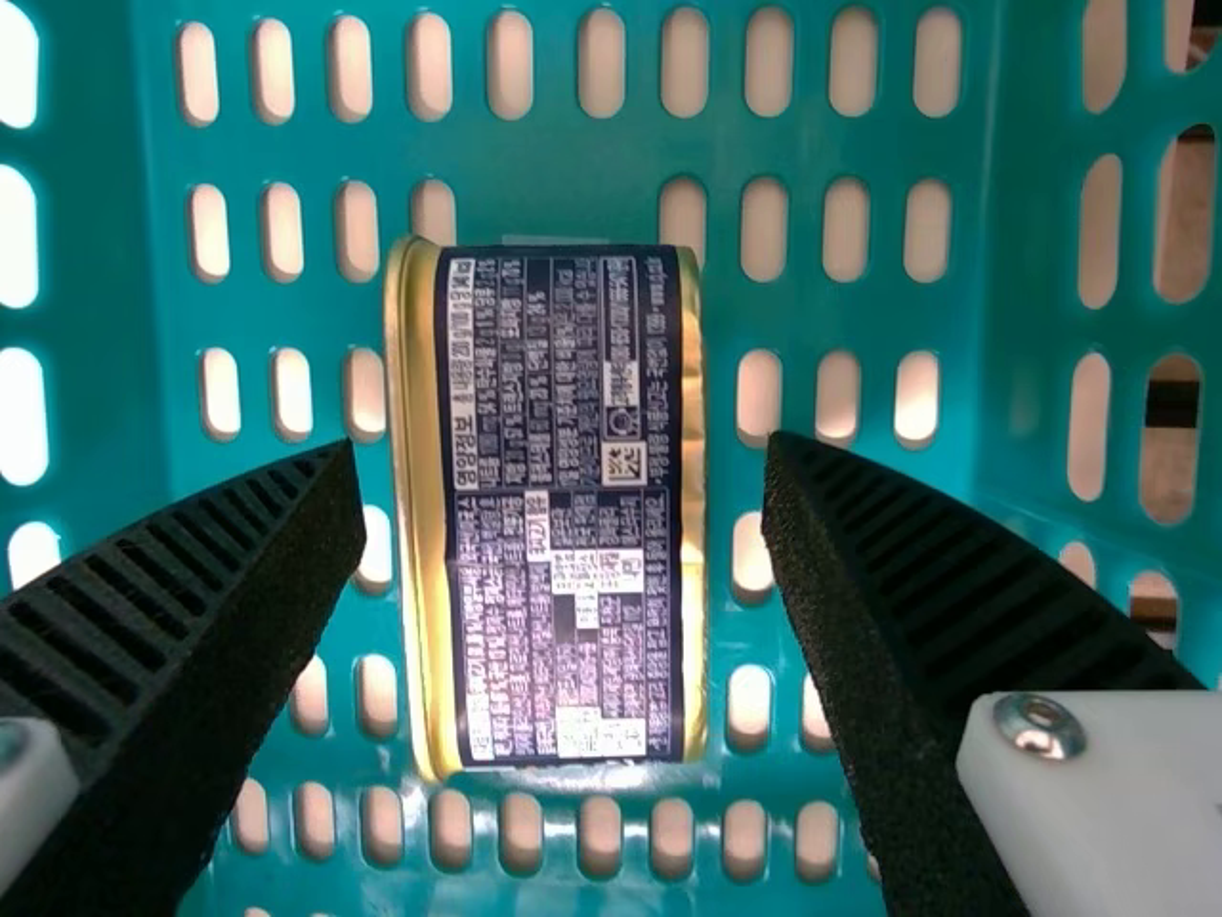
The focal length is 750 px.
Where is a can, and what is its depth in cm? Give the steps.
Location: (571, 505)
Edge pixels: (538, 245), (562, 766)
Apparent span = sqrt((562 - 538)**2 + (766 - 245)**2) = 522 px
Real span ~ 8.9 cm
Distance from the camera = focal length * real span / apparent span = 750 * 8.9 / 522 = 12.8 cm
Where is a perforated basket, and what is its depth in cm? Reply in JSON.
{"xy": [1012, 287], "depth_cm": 15.9}
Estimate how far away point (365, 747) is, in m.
0.189
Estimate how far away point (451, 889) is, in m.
0.194
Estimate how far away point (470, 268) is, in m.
0.121
